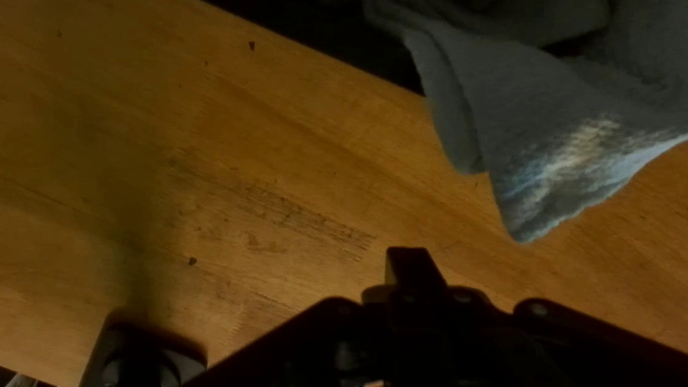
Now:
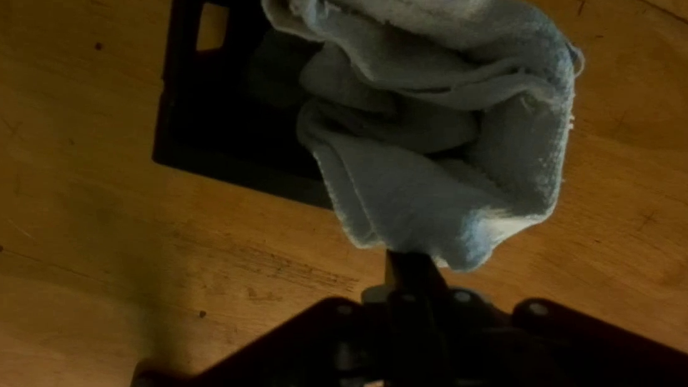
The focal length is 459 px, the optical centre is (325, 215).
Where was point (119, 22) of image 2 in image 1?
out of view
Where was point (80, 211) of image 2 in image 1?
[61, 122]
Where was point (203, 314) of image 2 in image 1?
[193, 261]
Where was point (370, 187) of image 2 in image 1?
[474, 62]
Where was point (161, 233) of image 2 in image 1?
[156, 159]
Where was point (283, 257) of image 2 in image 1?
[294, 203]
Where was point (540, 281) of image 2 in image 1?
[573, 257]
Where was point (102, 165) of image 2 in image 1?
[94, 67]
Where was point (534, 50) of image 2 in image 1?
out of view
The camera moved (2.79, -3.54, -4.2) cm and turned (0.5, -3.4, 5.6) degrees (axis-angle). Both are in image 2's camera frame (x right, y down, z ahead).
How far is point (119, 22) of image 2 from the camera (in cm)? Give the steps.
In image 1: out of view, so can't triangulate
Depth by eye ≈ 27.5 cm
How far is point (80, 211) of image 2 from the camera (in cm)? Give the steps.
In image 1: (61, 122)
Lens distortion: small
With the camera's turn undone = (61, 122) rotated by (-0.5, 3.4, -5.6) degrees = (89, 153)
Parallax in y = 153 − 211 = -58 px
Pixels from centre = 153 − 215 = -62 px
Depth = (focal length × move down − pixels from centre × move ahead) ÷ parallax = (459 × (-3.54) − (-62) × (-4.2)) ÷ (-58) = (-1624.86 − 260.4) ÷ (-58) = -1885.26 ÷ (-58) = 32.5 cm
